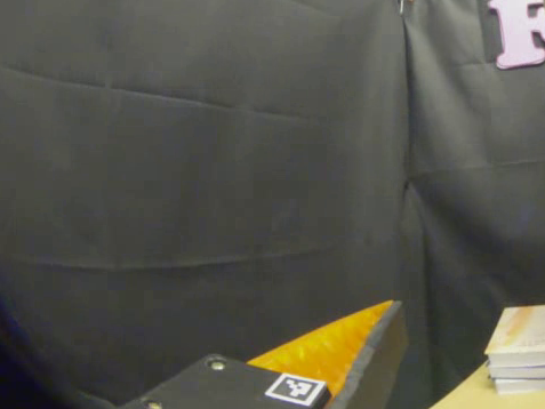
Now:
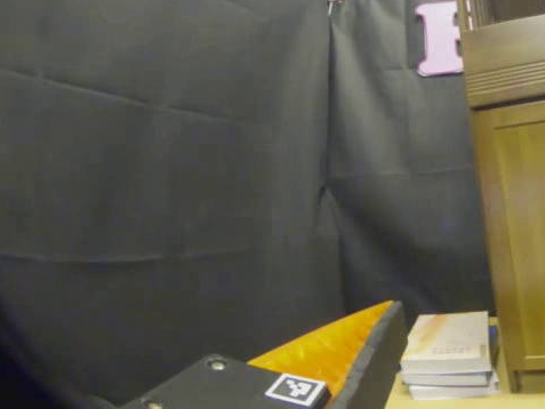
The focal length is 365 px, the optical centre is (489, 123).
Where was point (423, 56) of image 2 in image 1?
[500, 49]
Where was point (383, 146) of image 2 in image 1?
[466, 141]
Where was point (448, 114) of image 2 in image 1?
[530, 106]
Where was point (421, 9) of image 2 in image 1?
[494, 3]
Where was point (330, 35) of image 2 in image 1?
[405, 33]
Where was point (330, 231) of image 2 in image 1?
[414, 226]
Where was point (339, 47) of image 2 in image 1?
[415, 44]
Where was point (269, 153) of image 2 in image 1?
[351, 151]
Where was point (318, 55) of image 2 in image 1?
[394, 53]
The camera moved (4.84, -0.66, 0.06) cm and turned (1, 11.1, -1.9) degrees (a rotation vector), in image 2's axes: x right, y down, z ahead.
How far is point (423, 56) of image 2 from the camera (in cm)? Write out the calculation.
In image 1: (500, 49)
Lens distortion: too large to triangulate
Depth by eye ≈ 150.6 cm
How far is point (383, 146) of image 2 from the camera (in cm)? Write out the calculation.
In image 1: (466, 141)
Lens distortion: small
With the camera's turn undone = (466, 141) rotated by (-1, -11.1, 1.9) degrees = (392, 146)
Shift in x = 392 − 383 = 9 px, too small to triangulate
Depth by eye ≈ 135.4 cm
